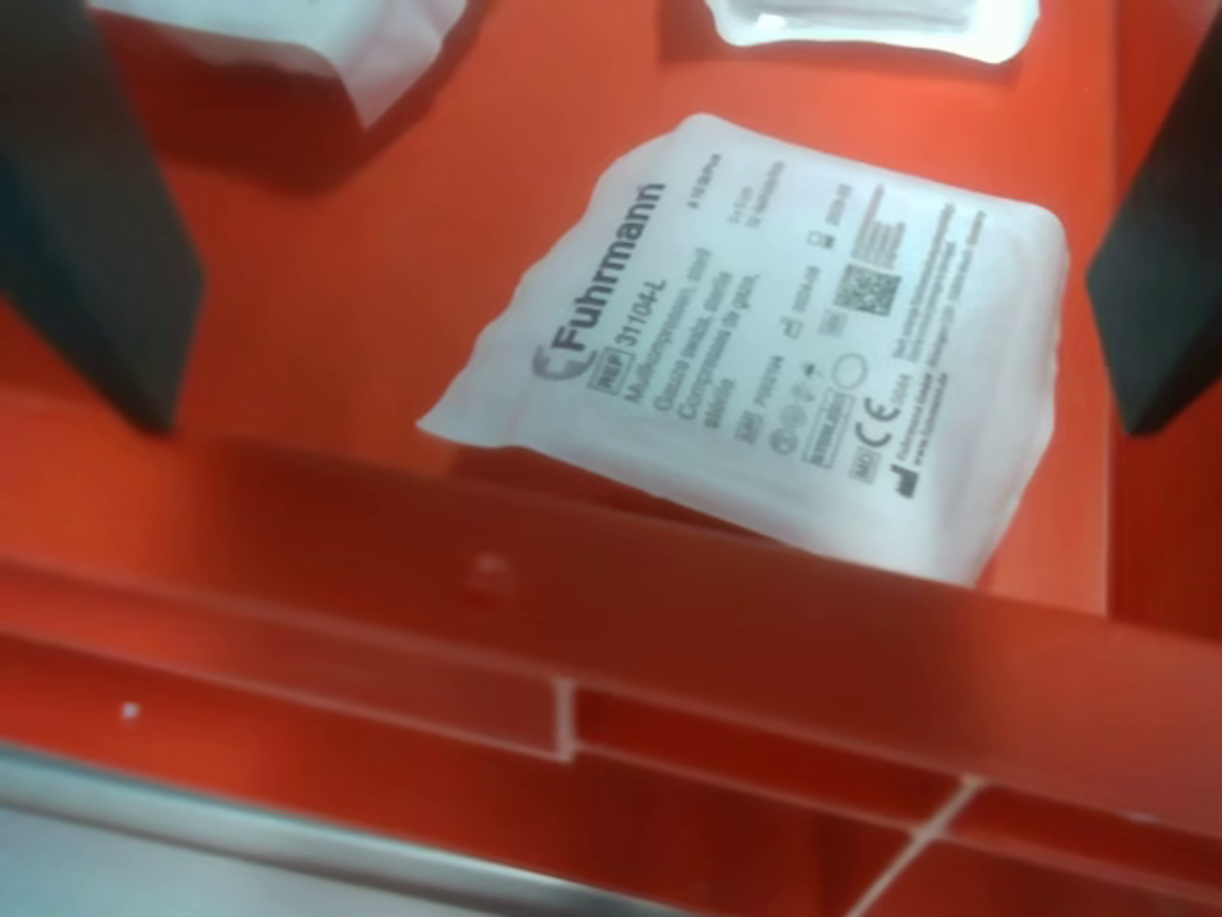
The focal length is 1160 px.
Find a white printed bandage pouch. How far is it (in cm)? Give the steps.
Position in the image: (795, 342)
Opposite edges: (543, 261), (1053, 419)
Size in the image = sqrt((1053 - 543)^2 + (419 - 261)^2) = 534 px
Physical size ≈ 8.2 cm
Depth = focal length * physical size / size in the image = 1160 * 8.2 / 534 = 17.8 cm
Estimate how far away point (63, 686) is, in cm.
15.9
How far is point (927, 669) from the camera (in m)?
0.091
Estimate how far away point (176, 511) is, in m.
0.099
